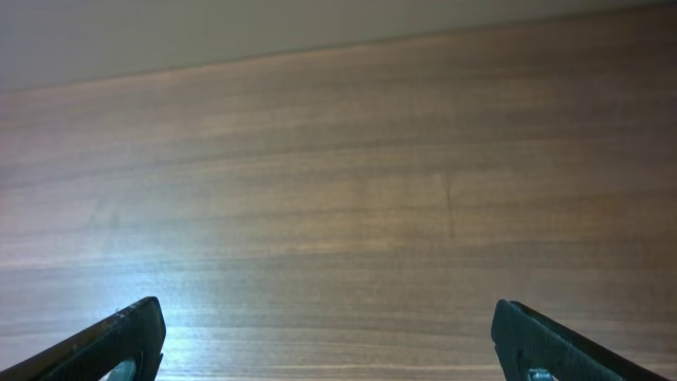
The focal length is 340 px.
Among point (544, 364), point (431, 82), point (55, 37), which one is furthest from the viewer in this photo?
point (55, 37)

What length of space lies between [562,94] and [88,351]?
56.3cm

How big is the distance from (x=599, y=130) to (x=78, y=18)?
77.6 cm

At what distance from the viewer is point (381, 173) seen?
0.441 meters

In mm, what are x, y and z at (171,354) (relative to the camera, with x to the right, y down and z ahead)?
(-171, 172, 356)

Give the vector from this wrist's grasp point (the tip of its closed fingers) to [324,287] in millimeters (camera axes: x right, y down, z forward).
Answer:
(-12, 72, 278)

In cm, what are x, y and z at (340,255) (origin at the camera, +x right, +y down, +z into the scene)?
(0.5, 7.5, 38.9)

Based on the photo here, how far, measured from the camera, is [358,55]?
571 millimetres

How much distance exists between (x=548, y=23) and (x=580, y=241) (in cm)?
38.5

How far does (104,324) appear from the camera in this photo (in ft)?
0.240

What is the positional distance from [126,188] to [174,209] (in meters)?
0.094

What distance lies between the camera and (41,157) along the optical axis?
1.809 feet

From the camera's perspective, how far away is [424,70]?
1.740 ft

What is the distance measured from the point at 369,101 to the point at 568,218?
296 mm

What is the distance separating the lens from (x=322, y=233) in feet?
1.336

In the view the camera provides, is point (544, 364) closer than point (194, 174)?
Yes

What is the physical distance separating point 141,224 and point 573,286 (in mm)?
508

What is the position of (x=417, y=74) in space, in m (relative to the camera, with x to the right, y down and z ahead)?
(0.126, -0.177, 0.528)

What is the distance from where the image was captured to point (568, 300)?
0.331 metres

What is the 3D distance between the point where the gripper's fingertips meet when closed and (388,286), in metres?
0.282

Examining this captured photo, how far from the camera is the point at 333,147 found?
474 millimetres

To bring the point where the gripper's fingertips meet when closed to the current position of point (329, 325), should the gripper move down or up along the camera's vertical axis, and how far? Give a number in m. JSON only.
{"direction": "down", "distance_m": 0.104}

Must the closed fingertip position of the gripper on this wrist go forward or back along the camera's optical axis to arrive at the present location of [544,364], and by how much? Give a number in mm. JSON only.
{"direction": "back", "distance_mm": 19}

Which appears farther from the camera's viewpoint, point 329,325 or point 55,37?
point 55,37

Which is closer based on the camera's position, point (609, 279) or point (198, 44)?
point (609, 279)

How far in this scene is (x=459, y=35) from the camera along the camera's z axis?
0.563 m

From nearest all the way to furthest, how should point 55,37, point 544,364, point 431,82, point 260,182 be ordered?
point 544,364
point 260,182
point 431,82
point 55,37
